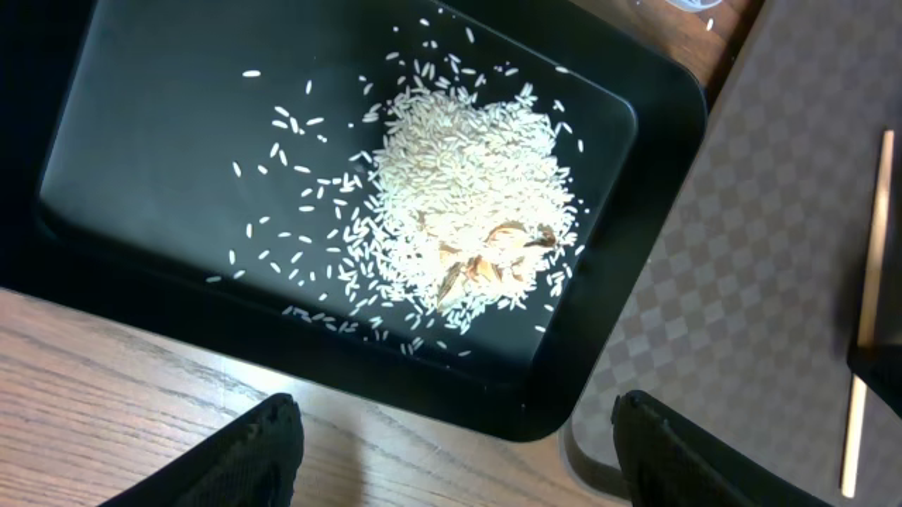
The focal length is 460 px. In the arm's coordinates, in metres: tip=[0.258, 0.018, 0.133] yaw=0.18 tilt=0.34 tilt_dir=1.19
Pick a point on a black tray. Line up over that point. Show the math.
Black tray: pixel (127, 231)
Spot straight below the gripper: (400, 273)
Offset right in the picture ≈ -0.124 m
Offset up in the picture ≈ 0.022 m
Picture right, in the arm's axes = (cos(yaw), sin(yaw)) = (cos(0.18), sin(0.18)) = (0.984, 0.179)
Picture up, in the arm's axes = (-sin(yaw), cos(yaw)) = (-0.179, 0.984)
Move = offset right * picture right + offset up * picture up = -0.124 * (0.984, 0.179) + 0.022 * (-0.179, 0.984) = (-0.126, -0.001) m
New position = tip + move = (0.258, 0.018) + (-0.126, -0.001) = (0.132, 0.017) m
Distance to move = sqrt((-0.126)^2 + (-0.001)^2) = 0.126 m
Lined up before the move (within 0.02 m)? 0.126 >= 0.02, so no
